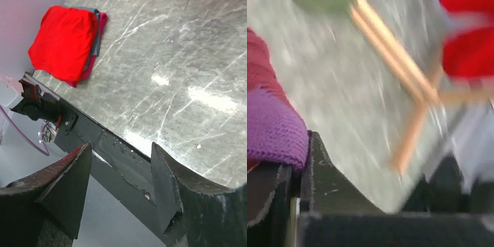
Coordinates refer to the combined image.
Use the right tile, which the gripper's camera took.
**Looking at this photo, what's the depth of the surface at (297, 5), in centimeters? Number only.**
47.7

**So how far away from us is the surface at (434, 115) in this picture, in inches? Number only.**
27.4

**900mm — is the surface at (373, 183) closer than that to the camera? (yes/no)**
yes

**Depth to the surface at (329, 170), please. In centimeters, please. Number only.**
10.3

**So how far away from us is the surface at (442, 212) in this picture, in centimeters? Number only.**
63.7

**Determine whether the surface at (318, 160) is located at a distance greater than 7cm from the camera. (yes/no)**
yes

